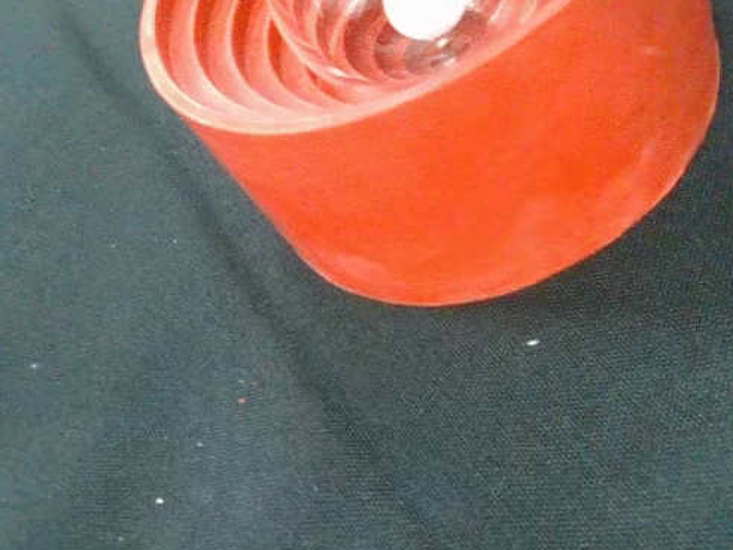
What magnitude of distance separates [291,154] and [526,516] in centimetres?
6.5

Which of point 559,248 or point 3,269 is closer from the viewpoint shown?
point 559,248

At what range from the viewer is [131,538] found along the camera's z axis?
163mm

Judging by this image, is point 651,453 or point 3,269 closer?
point 651,453

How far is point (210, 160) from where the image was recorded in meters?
0.215

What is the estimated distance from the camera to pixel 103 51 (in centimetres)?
26.2

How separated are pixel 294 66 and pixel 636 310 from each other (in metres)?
0.076

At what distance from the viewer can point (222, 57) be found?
0.166 m

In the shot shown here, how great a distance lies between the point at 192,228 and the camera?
204mm

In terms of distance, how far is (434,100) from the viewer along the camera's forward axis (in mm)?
123

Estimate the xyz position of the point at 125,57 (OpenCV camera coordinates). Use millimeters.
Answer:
(-67, -61, 256)

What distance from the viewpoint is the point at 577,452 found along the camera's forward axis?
13.9cm

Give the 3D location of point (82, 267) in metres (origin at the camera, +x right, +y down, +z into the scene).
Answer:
(-0.066, -0.002, 0.212)

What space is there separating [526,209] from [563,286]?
0.019 metres

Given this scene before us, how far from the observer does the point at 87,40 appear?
270mm

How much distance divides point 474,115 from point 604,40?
0.069 ft
